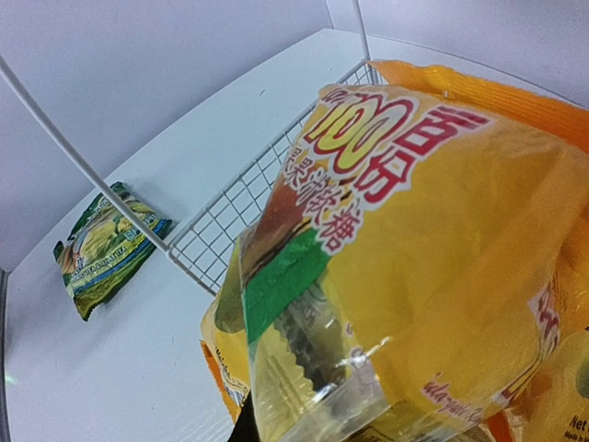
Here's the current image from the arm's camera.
Out of point (28, 126) and point (344, 170), which one is the farther away?
Answer: point (28, 126)
Point (34, 169) closer than 200 mm to the lens? Answer yes or no.
Answer: no
If I'm looking through this camera, how far away is point (169, 329) in mm?
Answer: approximately 230 mm
Point (27, 147) to point (28, 126), how far in mm?
Answer: approximately 32 mm
What's the camera depth reading for point (368, 184) in mm?
Answer: approximately 67 mm
Please tell me the depth of point (27, 147) as seen from the camera. (Unit: mm)
Answer: approximately 336 mm
i need the depth for point (100, 55)
(Unit: mm)
Answer: approximately 342 mm
